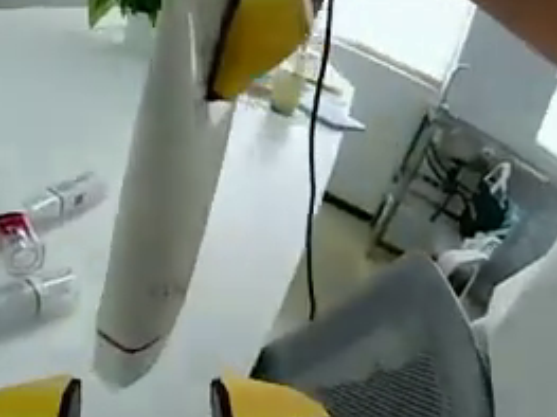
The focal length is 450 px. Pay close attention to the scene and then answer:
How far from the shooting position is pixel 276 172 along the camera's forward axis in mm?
784

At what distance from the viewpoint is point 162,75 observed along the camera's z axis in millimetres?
130

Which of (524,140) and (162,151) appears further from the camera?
(524,140)

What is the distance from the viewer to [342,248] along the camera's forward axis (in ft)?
7.437

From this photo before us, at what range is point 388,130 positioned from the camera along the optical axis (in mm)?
2460

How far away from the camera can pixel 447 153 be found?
2188 mm

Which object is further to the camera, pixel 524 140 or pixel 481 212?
pixel 524 140

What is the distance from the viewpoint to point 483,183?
1881mm

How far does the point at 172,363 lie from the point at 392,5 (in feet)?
7.904

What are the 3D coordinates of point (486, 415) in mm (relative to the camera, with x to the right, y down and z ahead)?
(132, 119, 226)

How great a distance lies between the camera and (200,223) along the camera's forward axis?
0.552 feet

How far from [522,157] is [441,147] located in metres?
0.572

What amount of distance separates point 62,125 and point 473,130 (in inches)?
83.71

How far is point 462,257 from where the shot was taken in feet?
4.564

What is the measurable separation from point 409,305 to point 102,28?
55.04 inches

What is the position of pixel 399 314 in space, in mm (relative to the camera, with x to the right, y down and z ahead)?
(97, 81, 336)

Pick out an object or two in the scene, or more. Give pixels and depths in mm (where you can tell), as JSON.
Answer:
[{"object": "grey mesh chair", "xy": [394, 382]}, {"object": "red cap", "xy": [15, 238], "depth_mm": 358}, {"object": "long white tube", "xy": [162, 187], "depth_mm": 147}]

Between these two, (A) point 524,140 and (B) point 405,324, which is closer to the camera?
(B) point 405,324
